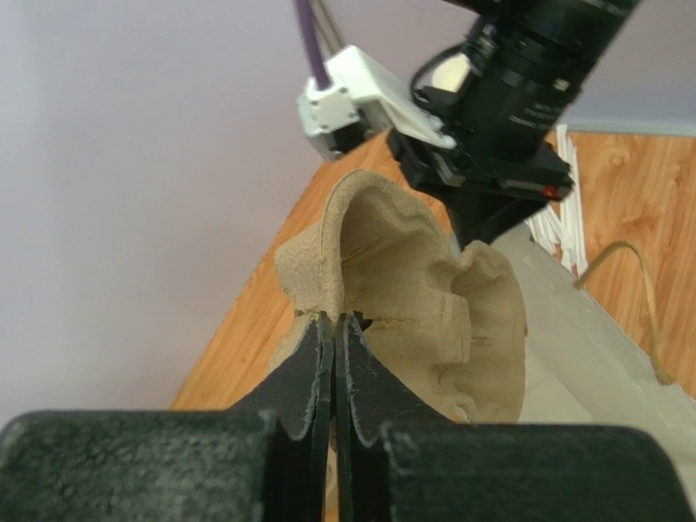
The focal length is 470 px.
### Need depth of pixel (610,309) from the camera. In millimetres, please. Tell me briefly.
The depth is 591 mm.

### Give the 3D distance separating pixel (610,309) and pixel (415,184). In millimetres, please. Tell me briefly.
My estimate is 451 mm.

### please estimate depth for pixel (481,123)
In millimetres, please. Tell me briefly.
Roughly 251 mm from the viewpoint.

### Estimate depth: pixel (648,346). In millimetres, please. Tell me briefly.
Approximately 549 mm.

